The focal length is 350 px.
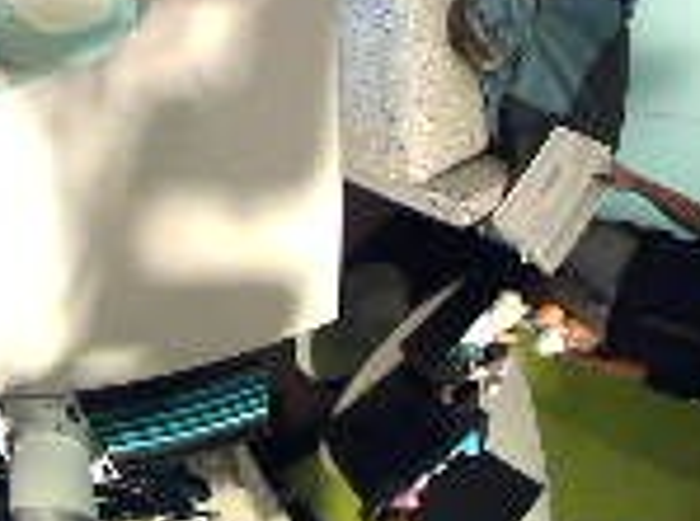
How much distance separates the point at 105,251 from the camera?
0.847ft

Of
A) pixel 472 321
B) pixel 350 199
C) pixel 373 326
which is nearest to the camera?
pixel 472 321

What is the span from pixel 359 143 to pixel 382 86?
8.91 inches

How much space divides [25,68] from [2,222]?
0.470ft

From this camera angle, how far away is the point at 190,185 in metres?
0.276

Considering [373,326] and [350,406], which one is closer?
[350,406]

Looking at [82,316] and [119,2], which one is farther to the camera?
[82,316]

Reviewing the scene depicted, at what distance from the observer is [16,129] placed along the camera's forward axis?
0.566 ft

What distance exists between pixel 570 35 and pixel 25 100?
1.250m

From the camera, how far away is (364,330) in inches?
69.94

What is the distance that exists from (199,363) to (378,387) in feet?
2.740

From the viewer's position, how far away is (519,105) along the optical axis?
0.954m

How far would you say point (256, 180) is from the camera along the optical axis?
310mm

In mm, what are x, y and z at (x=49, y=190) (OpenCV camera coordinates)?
(-226, -32, 209)

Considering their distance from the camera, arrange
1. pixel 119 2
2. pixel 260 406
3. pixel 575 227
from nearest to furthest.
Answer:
pixel 119 2 → pixel 260 406 → pixel 575 227

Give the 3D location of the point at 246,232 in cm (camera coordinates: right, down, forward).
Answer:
(-9.6, -2.3, 32.9)

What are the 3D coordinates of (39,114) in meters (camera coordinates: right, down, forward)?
(-0.224, -0.083, 0.178)

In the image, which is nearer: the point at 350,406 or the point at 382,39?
the point at 382,39

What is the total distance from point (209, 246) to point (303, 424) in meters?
1.748

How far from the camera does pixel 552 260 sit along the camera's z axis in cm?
97.8

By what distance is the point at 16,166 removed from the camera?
0.609ft

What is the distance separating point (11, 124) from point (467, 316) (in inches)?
44.30

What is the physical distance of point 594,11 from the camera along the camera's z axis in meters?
0.753
